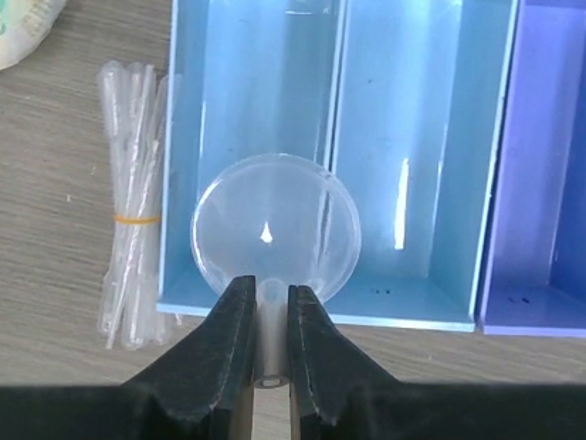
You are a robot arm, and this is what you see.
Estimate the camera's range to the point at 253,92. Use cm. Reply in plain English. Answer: Seen from the camera, the point at 253,92 lies at a depth of 31.3 centimeters.
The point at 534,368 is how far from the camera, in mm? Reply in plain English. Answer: Looking through the camera, the point at 534,368 is about 346 millimeters away.
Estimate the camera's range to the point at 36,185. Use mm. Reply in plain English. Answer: The range from the camera to the point at 36,185 is 320 millimeters.
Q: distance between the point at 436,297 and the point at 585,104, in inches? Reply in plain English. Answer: The distance from the point at 436,297 to the point at 585,104 is 5.3 inches.
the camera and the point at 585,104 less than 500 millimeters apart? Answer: Yep
